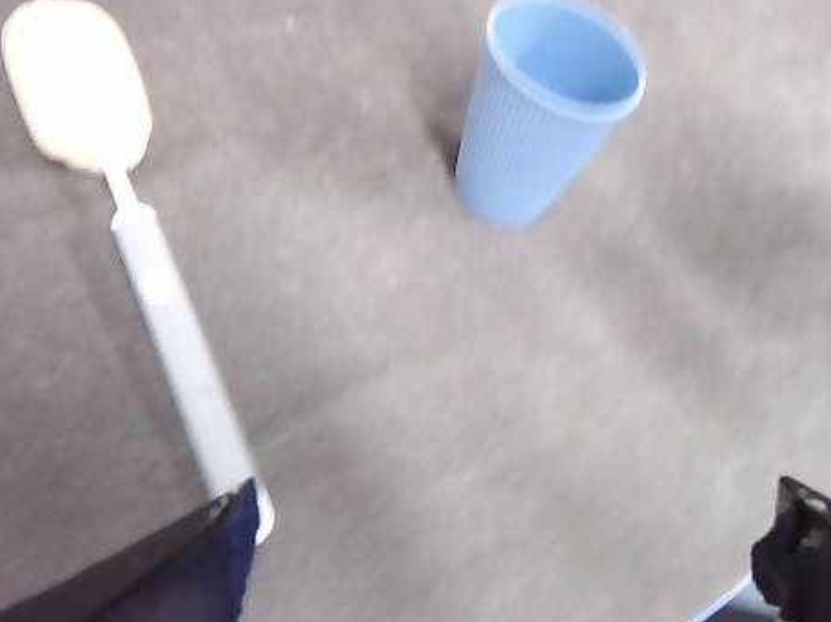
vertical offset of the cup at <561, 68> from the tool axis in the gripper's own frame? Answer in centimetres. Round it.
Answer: up: 5 centimetres
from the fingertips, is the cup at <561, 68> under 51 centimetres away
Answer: yep
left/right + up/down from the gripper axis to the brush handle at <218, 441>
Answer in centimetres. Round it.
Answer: left: 13 centimetres; down: 9 centimetres
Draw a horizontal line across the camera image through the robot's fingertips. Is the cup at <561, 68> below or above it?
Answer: above
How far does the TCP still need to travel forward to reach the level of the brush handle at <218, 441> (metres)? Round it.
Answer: ~0.20 metres
